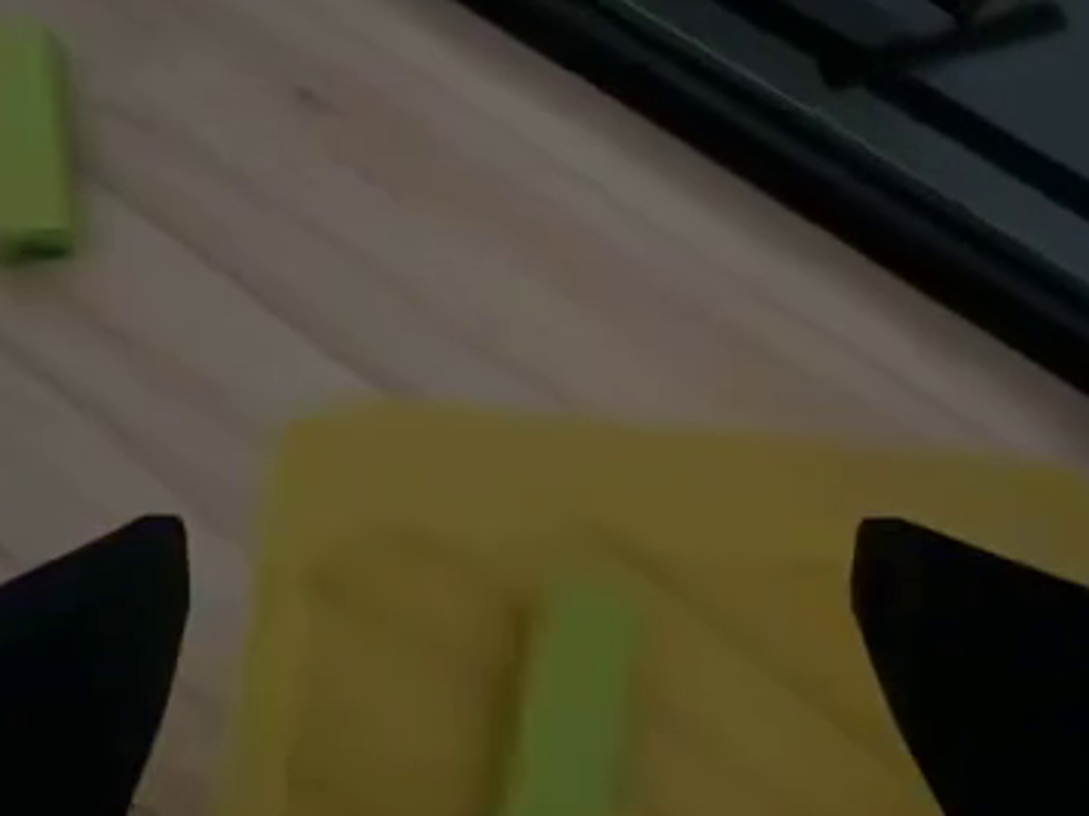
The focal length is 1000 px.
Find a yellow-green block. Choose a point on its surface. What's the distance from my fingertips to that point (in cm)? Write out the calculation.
Where the fingertips would meet: pixel (529, 548), depth ~ 10.9 cm
Yellow-green block: pixel (564, 747), depth ~ 22.7 cm
Ahead = object depth - fingertip depth = 22.7 - 10.9 = 11.8 cm
Right of the fingertips ~ 1.9 cm
Down from the fingertips ~ 6.6 cm
Total distance = sqrt(ahead**2 + right**2 + down**2) = sqrt(11.8**2 + 1.9**2 + 6.6**2) = 13.7 cm
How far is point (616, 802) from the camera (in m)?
0.221
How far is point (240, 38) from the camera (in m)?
0.319
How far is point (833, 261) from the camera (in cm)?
31.0
